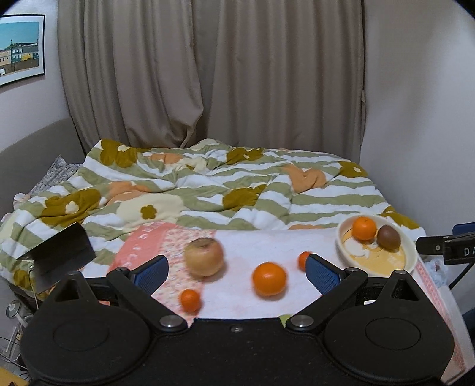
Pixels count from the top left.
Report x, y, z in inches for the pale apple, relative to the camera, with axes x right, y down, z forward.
(-2.1, 3.3, 14.3)
